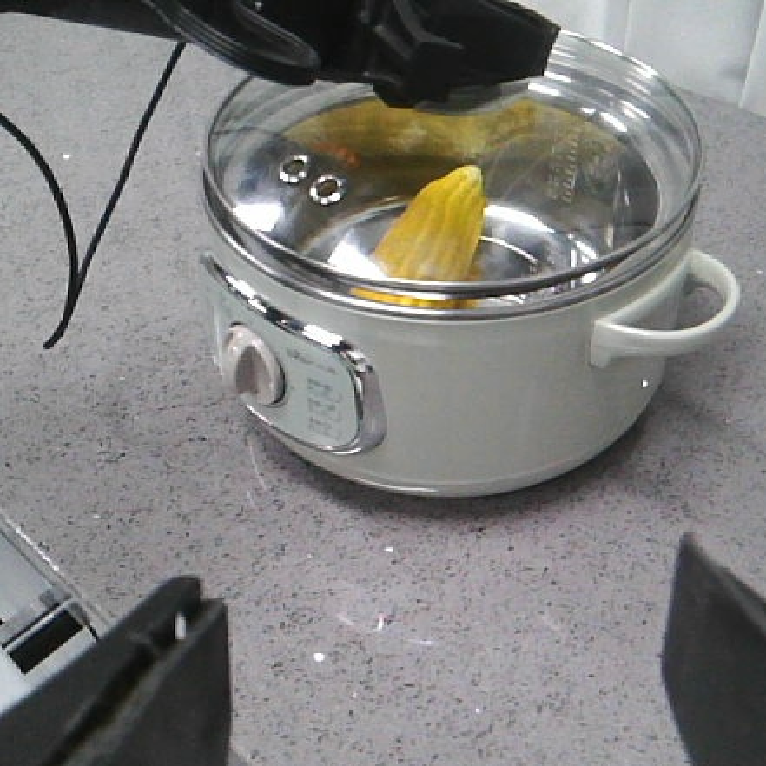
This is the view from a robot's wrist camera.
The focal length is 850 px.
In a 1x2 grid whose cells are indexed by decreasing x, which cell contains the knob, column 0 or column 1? column 1
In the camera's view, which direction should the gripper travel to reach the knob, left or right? left
